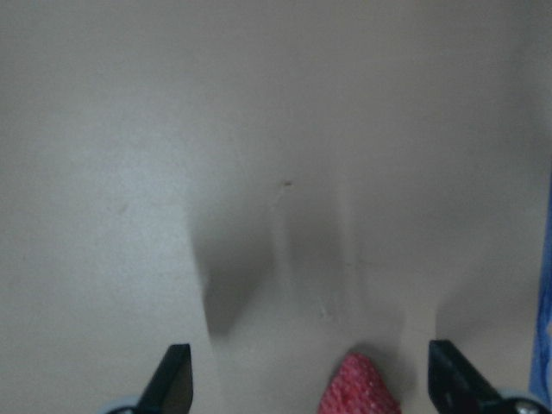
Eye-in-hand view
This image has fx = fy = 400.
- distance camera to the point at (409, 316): 5.9 inches
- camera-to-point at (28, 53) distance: 5.1 inches
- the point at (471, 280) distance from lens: 5.7 inches
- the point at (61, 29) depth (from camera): 5.0 inches
